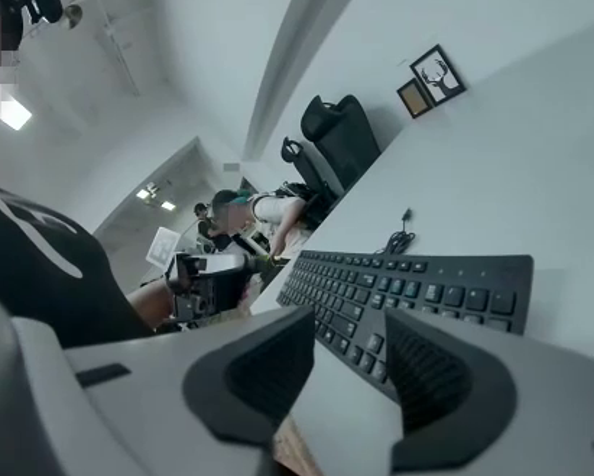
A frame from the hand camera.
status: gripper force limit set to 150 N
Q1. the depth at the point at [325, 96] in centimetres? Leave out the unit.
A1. 108.7

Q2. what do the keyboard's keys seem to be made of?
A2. they look like they're made of plastic.

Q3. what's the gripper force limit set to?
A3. 150 N

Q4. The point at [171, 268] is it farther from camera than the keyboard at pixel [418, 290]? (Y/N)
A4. Y.

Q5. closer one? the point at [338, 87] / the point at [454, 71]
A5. point at [454, 71]

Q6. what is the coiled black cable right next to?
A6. the keyboard

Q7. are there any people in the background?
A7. yes, there are

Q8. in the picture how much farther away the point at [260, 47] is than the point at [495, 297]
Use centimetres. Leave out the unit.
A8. 84.1

